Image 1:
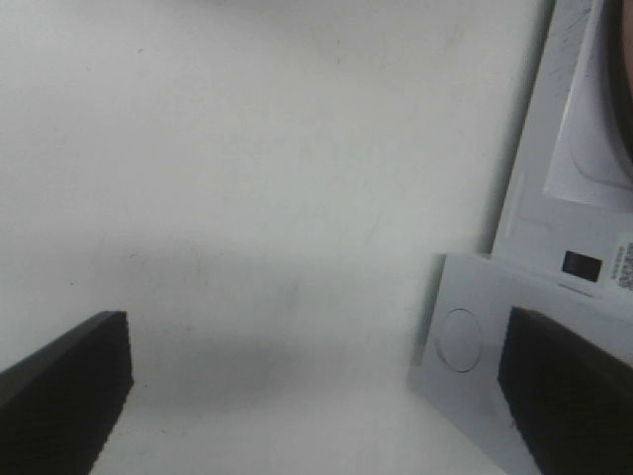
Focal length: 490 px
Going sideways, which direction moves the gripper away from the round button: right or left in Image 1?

Left

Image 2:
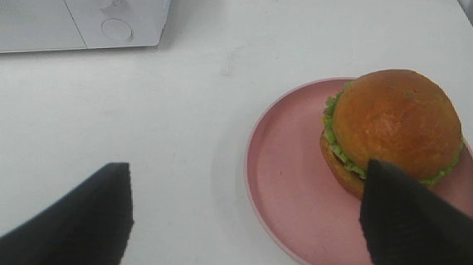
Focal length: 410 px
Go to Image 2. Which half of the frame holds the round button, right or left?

Left

